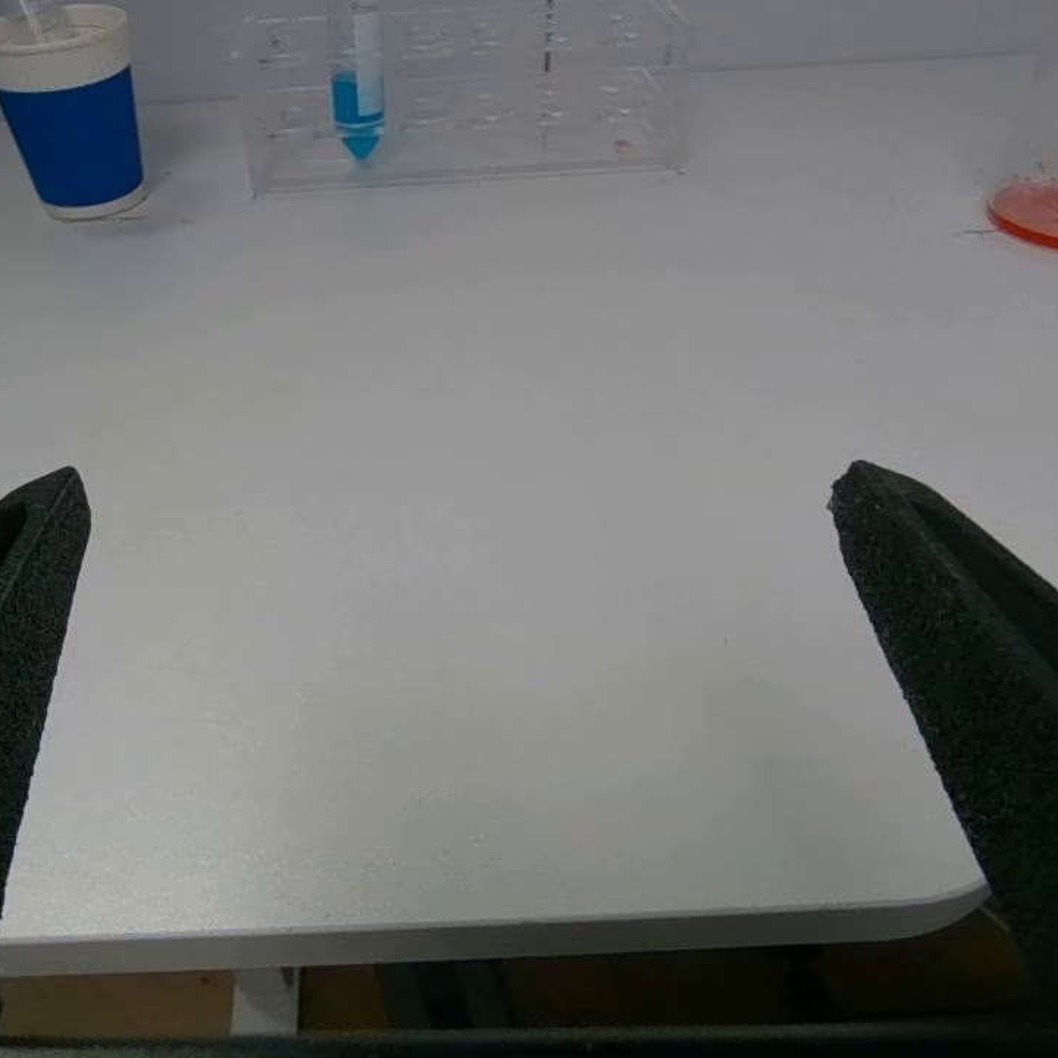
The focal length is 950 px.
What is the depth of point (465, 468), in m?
0.337
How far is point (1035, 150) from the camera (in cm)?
43.4
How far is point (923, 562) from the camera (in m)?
0.102
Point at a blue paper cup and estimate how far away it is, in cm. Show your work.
Pixel: (63, 78)
Endpoints: (10, 125), (132, 100)
Size in pixels = sqrt((132 - 10)**2 + (125 - 100)**2) = 125 px
Real size ~ 6.4 cm
Distance from the camera = focal length * real size / size in pixels = 950 * 6.4 / 125 = 48.6 cm
